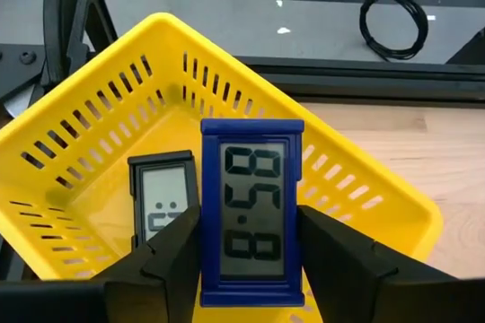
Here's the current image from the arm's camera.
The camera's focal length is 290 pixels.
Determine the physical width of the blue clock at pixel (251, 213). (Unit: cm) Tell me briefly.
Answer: 3.2 centimeters wide.
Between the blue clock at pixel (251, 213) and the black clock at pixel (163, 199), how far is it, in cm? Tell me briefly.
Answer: They're about 6.2 centimeters apart.
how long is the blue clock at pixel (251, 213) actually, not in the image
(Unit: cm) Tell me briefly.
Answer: My estimate is 6.1 centimeters.
